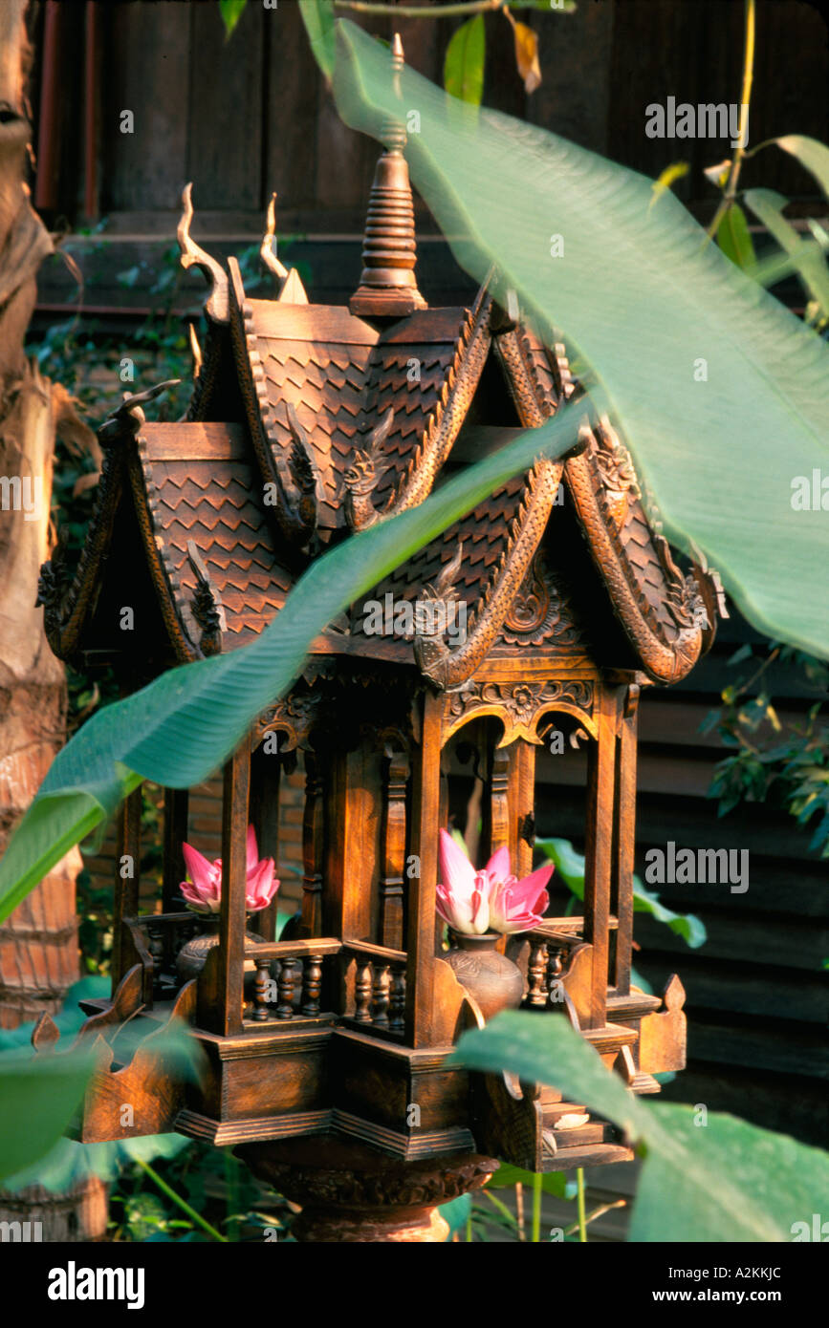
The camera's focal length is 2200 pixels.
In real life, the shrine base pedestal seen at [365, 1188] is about 0.20 meters long.
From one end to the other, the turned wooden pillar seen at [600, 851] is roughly 0.28 meters.
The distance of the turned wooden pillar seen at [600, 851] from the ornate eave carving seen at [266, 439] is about 0.44 meters.
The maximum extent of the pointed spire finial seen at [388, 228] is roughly 0.24 meters.
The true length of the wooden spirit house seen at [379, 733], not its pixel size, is 0.88 meters.
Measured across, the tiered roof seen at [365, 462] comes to 0.51 meters.
